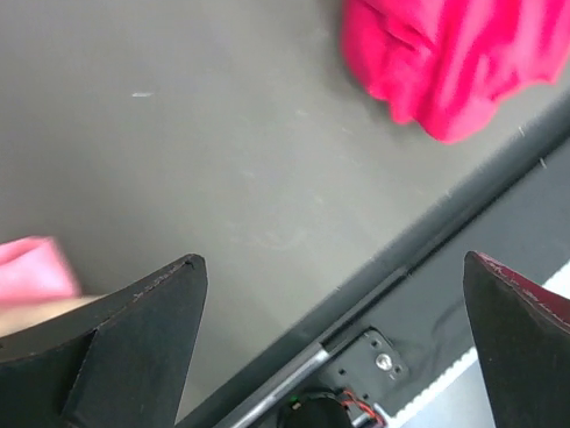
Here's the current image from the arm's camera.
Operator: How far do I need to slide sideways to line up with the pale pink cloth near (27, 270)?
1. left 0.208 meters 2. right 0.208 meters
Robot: 1
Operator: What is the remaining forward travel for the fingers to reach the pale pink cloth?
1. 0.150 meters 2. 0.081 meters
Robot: 2
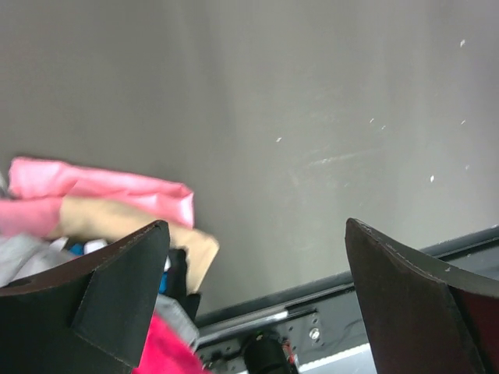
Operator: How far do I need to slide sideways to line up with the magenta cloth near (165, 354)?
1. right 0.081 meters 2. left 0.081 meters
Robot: 2
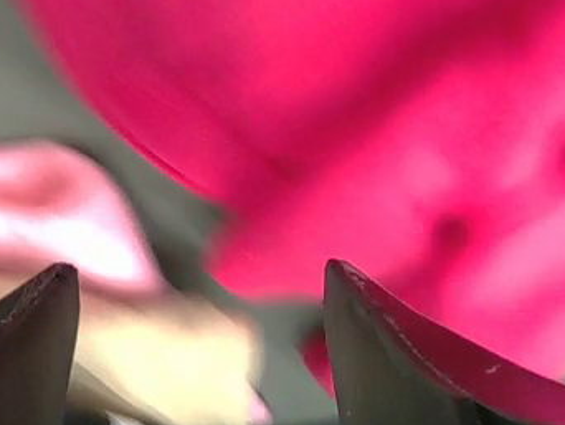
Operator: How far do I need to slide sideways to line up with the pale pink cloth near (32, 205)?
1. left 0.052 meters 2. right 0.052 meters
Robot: 1
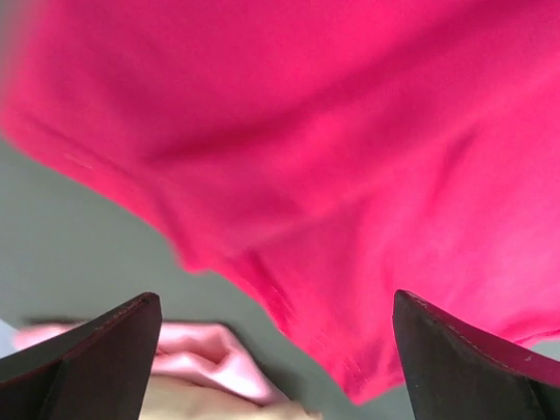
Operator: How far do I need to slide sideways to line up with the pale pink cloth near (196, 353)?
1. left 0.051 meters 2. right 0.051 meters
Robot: 1
